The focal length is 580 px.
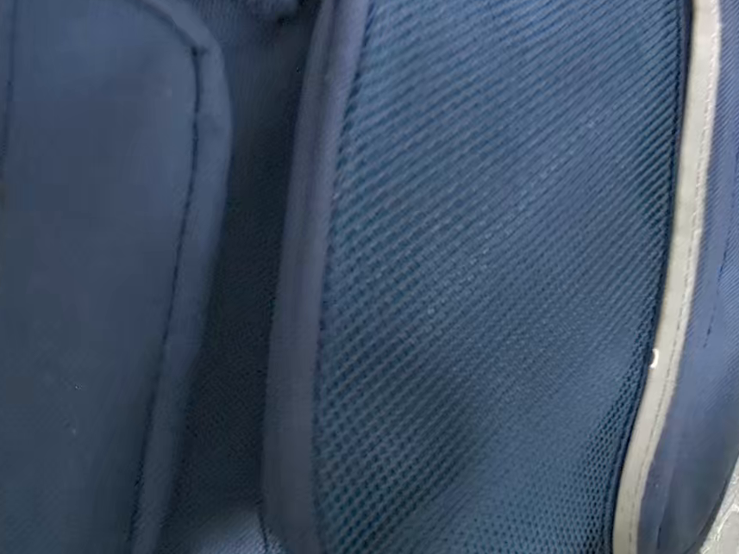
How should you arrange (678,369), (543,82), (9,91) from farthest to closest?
1. (678,369)
2. (543,82)
3. (9,91)

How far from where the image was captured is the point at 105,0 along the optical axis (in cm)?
10.5

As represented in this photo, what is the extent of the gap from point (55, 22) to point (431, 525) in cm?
11.0

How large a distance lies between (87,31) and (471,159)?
0.07m

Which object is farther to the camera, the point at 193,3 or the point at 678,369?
the point at 678,369

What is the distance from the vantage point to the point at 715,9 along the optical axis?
0.504 ft

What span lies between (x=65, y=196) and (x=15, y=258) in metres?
0.01

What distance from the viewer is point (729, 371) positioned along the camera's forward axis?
165 millimetres

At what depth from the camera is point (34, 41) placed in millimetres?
101

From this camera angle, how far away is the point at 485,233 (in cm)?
12.1

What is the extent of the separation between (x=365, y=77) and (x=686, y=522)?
5.56 inches

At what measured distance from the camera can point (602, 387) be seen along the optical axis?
142 mm

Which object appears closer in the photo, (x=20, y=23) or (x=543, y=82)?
(x=20, y=23)

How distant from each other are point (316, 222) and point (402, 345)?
0.03 m

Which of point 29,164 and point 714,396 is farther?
point 714,396

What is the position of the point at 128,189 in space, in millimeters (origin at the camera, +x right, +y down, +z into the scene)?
(-42, -14, 109)

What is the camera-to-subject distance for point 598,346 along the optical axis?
14.1 cm

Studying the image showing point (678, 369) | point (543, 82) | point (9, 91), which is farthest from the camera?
point (678, 369)

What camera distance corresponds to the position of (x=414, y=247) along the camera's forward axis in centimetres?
11.2

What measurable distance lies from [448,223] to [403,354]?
0.03 meters

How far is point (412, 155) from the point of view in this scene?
111mm

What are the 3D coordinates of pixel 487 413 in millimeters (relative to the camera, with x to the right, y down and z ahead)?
(27, 28, 124)

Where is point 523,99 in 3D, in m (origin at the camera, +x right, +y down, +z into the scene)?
(0.034, -0.036, 0.126)
